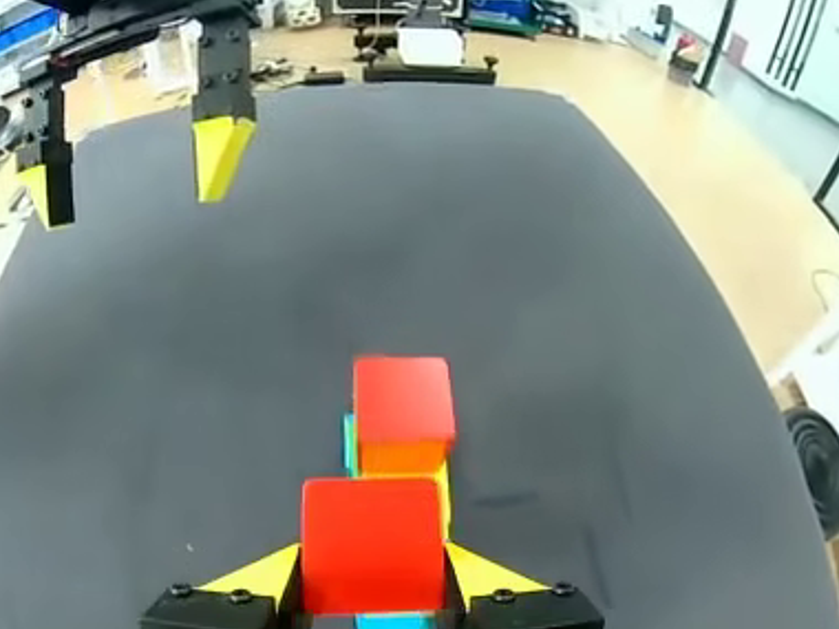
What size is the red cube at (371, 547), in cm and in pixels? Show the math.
Actual size ≈ 3.0 cm
Opposite edges: (301, 547), (442, 547)
Apparent size = 442 - 301 = 141 px
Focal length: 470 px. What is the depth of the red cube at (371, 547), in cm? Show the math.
Depth = focal length * actual size / apparent size = 470 * 3.0 / 141 = 10.0 cm
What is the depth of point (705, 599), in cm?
21.1
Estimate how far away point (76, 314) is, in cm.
30.8
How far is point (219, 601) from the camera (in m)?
0.071
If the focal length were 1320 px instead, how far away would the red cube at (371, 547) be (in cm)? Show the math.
Depth = focal length * actual size / apparent size = 1320 * 3.0 / 141 = 28.1 cm
